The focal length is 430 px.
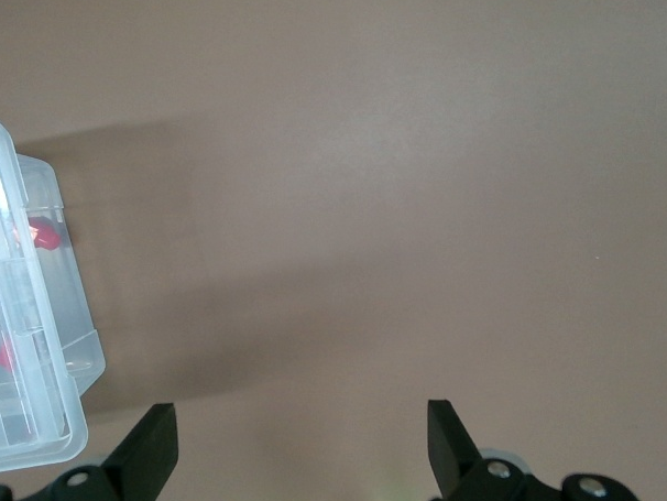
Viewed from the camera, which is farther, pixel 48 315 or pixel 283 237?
pixel 283 237

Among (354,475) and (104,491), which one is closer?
(104,491)

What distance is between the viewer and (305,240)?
624 mm

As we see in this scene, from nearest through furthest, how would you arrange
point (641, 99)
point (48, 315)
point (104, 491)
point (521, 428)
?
point (104, 491) → point (48, 315) → point (641, 99) → point (521, 428)

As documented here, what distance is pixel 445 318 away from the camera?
0.630m

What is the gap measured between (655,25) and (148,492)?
30.04 inches

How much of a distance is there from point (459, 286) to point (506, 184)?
161mm

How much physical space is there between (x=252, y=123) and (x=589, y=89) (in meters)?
0.471

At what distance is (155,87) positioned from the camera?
598 millimetres

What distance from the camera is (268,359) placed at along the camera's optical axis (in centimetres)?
64.1

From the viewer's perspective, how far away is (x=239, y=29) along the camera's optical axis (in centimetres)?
58.6

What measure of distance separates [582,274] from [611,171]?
152 millimetres

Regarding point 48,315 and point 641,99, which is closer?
point 48,315

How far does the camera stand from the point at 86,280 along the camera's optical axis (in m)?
0.630

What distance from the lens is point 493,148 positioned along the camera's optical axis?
0.599 m

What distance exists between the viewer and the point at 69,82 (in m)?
0.595

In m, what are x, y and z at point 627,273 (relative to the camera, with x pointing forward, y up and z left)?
(0.618, -0.034, -0.430)

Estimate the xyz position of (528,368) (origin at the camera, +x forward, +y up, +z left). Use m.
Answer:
(0.638, -0.177, -0.294)

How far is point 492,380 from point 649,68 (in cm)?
48.8

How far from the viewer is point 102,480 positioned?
10.5 cm

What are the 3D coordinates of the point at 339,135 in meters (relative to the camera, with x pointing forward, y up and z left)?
(0.606, 0.162, -0.008)

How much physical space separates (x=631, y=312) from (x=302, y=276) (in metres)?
0.489

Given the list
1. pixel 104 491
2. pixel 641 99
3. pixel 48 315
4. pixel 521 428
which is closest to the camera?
pixel 104 491
